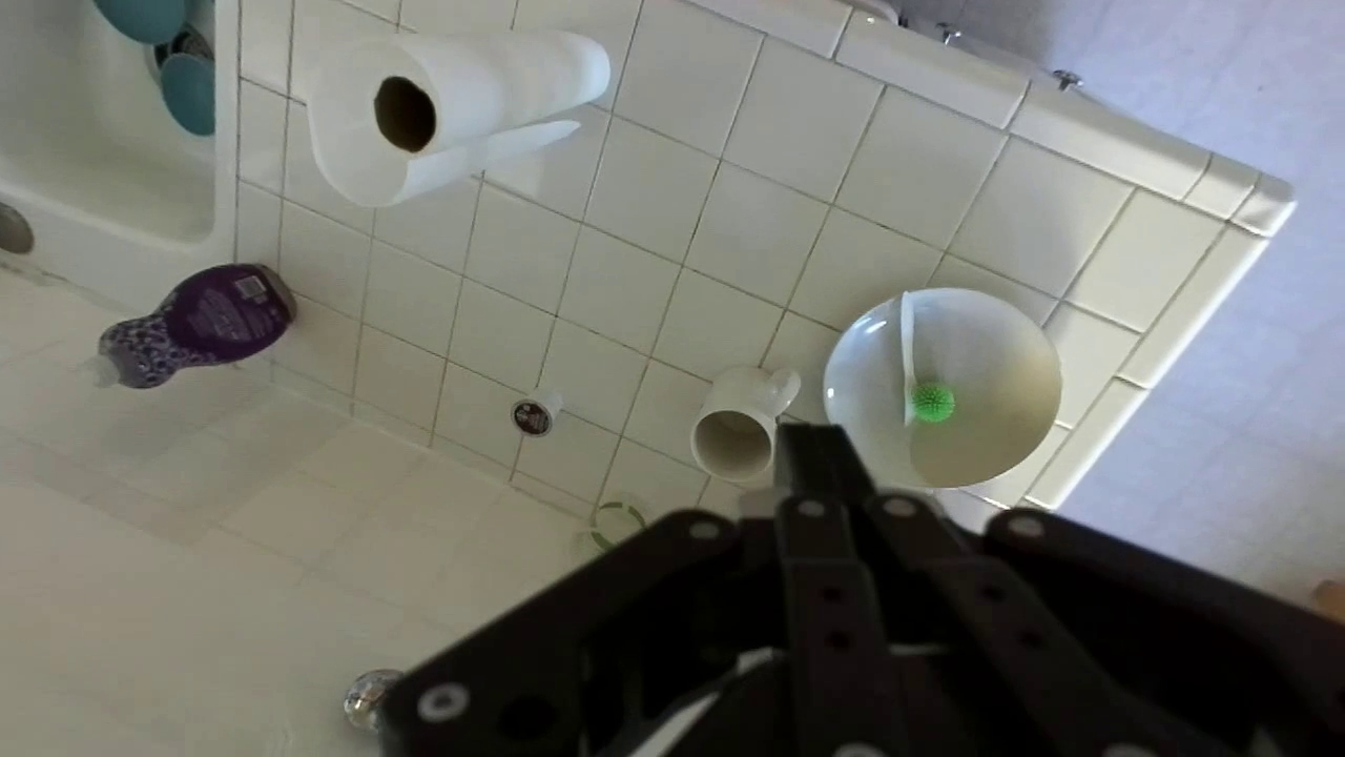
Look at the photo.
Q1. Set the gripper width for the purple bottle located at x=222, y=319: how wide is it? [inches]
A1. 3.4 in

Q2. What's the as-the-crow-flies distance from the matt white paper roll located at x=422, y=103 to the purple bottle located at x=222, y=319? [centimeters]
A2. 47.8 cm

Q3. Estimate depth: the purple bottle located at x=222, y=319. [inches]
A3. 32.7 in

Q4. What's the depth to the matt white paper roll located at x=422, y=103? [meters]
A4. 0.499 m

